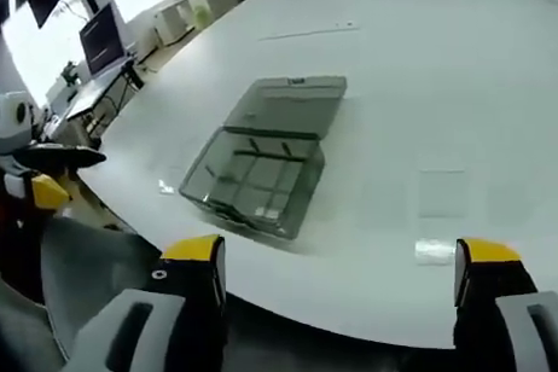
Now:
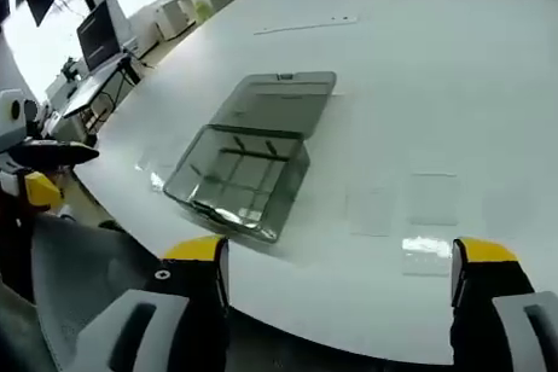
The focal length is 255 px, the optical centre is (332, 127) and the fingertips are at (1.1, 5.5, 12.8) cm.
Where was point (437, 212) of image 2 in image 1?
[446, 206]
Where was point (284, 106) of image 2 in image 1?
[297, 109]
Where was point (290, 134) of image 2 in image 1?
[306, 135]
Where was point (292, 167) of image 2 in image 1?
[310, 167]
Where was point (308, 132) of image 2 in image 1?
[322, 133]
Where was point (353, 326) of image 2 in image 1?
[370, 315]
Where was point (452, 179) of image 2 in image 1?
[459, 175]
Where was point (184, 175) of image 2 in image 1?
[199, 176]
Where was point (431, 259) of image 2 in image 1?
[444, 250]
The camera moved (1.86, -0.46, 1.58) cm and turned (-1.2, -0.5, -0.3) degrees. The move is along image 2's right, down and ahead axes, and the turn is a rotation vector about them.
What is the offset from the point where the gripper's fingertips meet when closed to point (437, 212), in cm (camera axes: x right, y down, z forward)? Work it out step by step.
Match in image 1: (446, 206)
Lens distortion: too large to triangulate
Estimated depth ~ 22.4 cm
Right of the camera ~ 10.3 cm
Down from the camera ~ 8.3 cm
From the fingertips = (right, down, depth) - fingertips = (10.3, 8.3, 22.4) - (1.1, 5.5, 12.8) = (9.2, 2.8, 9.6) cm
Would closing now pinch that exact spot? no
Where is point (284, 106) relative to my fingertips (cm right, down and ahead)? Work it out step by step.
Match in image 1: (297, 109)
Lens distortion: small
Corrected for the turn = (297, 109) rotated by (1.2, 0.5, 0.3) degrees = (299, 103)
Shift in x = 299 - 284 = 15 px
Pixels from centre = 299 - 332 = -33 px
Depth = (focal length * move right - pixels from centre * move ahead) / shift = (255 * 1.86 - (-33) * 1.58) / 15 = (474.3 - (-52.14)) / 15 = 526.44 / 15 = 35.1 cm
Right of the camera = (x - centre x) * depth / focal length = (284 - 332) * 35.1 / 255 = -6.6 cm
Down from the camera = (y - centre y) * depth / focal length = (106 - 127) * 35.1 / 255 = -2.9 cm
From the fingertips = (right, down, depth) - fingertips = (-6.6, -2.9, 35.1) - (1.1, 5.5, 12.8) = (-7.7, -8.4, 22.3) cm
Would closing now pinch that exact spot? no
